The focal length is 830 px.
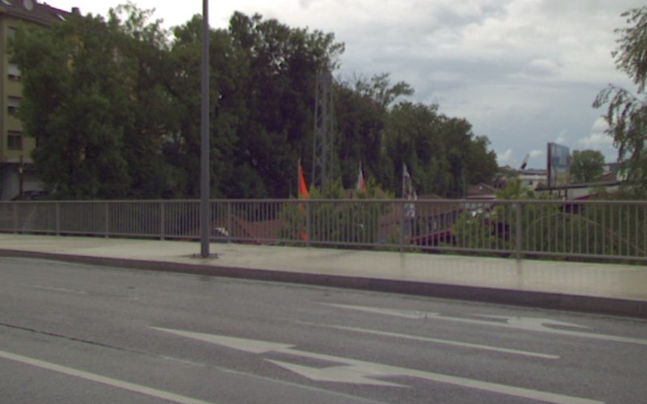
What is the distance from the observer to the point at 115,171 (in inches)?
2047

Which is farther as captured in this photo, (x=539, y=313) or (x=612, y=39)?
(x=612, y=39)

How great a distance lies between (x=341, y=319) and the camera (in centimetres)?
1114

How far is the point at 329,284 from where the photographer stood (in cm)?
1429

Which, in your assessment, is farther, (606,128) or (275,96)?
(275,96)

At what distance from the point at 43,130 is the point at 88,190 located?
15.4 feet

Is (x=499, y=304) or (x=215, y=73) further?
(x=215, y=73)

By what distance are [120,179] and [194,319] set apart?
1664 inches

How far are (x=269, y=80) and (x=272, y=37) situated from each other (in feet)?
15.5

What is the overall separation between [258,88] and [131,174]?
72.5 feet

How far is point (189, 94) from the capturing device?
6293cm

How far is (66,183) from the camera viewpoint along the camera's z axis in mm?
50838

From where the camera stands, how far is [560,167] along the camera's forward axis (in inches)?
1589

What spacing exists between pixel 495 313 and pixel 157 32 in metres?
55.4

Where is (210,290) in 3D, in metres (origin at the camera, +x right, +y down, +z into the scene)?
(-1.98, 1.51, 14.74)

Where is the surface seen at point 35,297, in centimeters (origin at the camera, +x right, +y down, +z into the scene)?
(-524, 168, 1531)

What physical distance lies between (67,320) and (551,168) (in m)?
28.7

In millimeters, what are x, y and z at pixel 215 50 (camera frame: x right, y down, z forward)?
(-8619, -11767, 66155)

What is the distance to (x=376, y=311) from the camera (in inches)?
481

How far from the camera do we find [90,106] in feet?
160

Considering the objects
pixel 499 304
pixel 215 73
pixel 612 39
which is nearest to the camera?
pixel 499 304

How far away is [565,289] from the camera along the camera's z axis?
40.7 feet

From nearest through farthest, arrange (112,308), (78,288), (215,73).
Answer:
(112,308), (78,288), (215,73)
